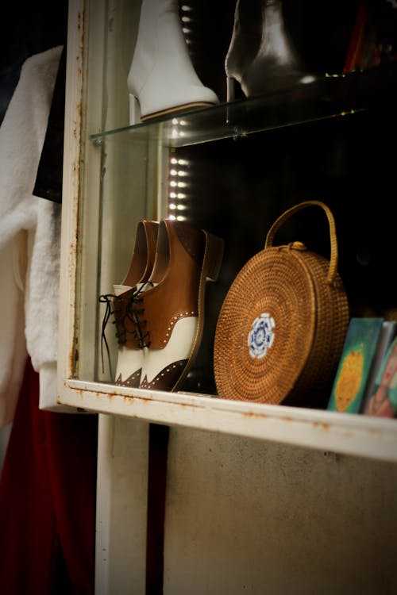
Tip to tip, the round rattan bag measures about 268 mm.
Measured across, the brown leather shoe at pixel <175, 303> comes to 96 mm.
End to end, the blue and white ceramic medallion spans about 59 mm.
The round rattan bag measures 161 mm across.
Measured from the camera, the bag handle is 1141 mm away.
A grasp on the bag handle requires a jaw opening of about 104 mm.
